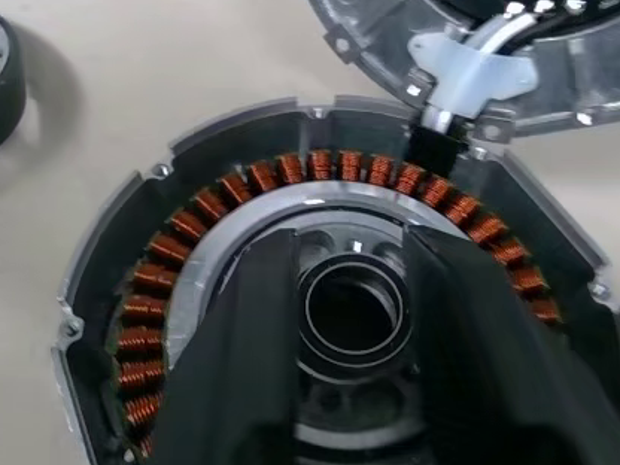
Q1. Could you estimate how far the motor housing near <203, 258> is from the camera? No need to be exact.
A1. about 11 cm

Q2. Could you estimate how far pixel <6, 198> is from the camera? No need to be exact.
A2. about 14 cm

Q3. Could you estimate how far pixel <541, 274> is from the camera? No need to be exact.
A3. about 11 cm

Q4. Could you estimate how far pixel <288, 353> is from the camera? No need to be exact.
A4. about 7 cm

Q5. Could you estimate how far pixel <127, 443> is from the camera? No need to be exact.
A5. about 9 cm

Q6. Could you estimate how far pixel <438, 157> is from the camera? No need to be exact.
A6. about 12 cm

Q7. Of pixel <173, 81> and pixel <112, 233>, which has the smaller depth?
A7. pixel <112, 233>

